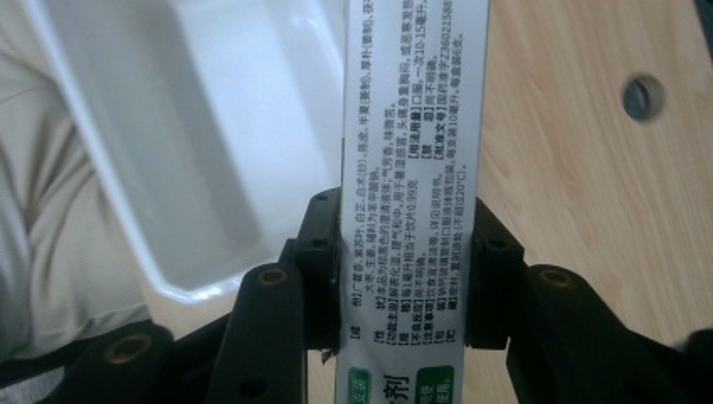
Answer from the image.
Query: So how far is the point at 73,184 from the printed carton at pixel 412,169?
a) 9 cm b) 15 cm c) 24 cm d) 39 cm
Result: d) 39 cm
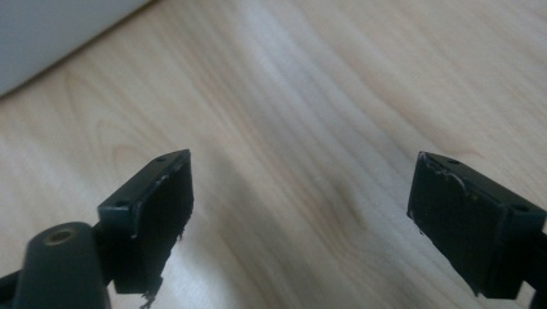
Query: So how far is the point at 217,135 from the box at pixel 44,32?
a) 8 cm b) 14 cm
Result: a) 8 cm
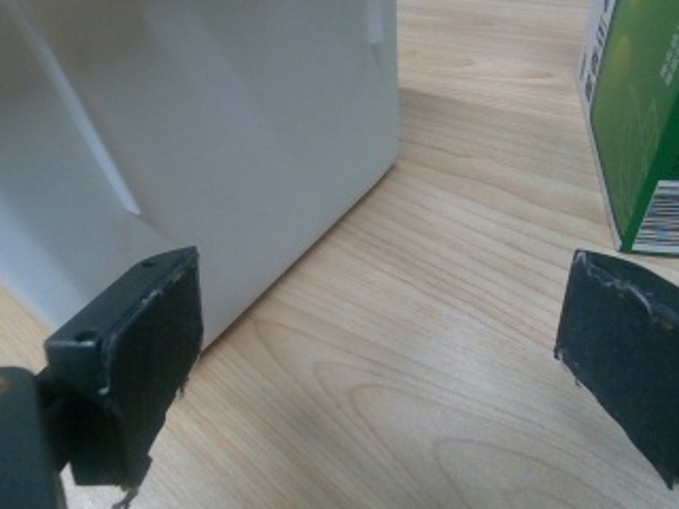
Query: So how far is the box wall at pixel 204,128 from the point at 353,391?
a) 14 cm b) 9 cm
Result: b) 9 cm
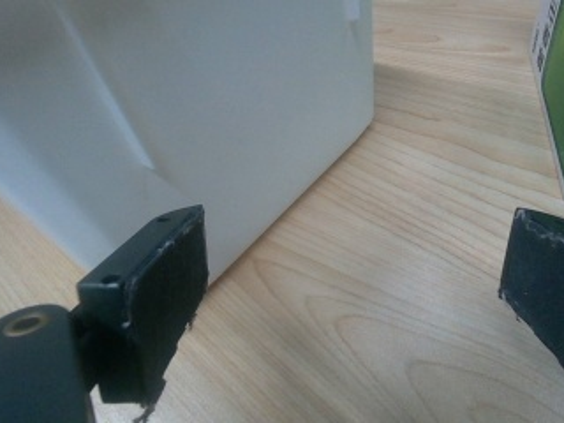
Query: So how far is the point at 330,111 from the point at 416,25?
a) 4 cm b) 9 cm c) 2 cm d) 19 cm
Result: d) 19 cm
